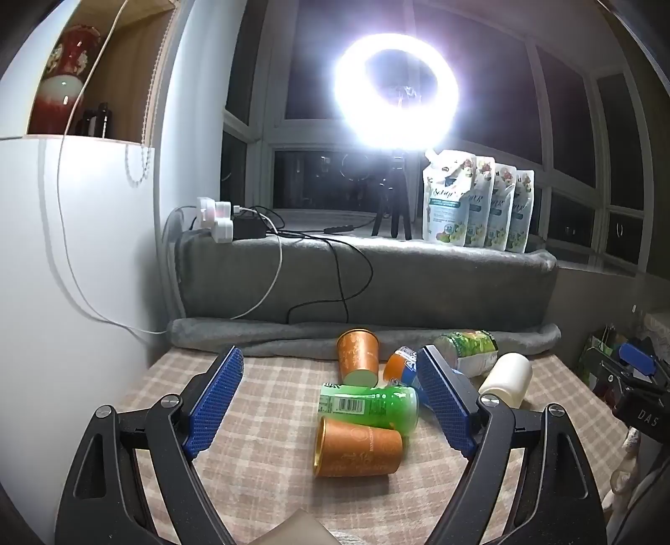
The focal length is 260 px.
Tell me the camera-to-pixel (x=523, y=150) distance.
about 1015 millimeters
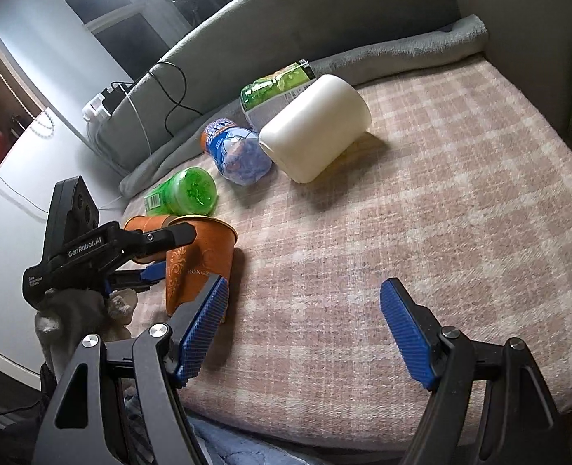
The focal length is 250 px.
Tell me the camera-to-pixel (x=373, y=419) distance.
about 116 millimeters
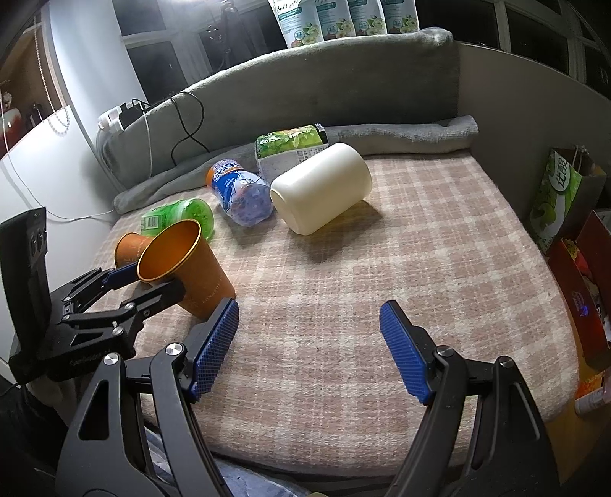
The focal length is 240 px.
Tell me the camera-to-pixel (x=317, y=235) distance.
about 260 millimeters
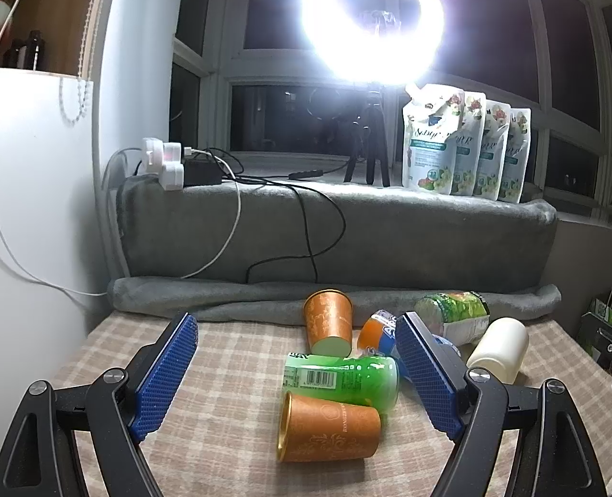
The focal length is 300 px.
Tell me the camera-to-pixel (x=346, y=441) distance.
about 206 millimeters
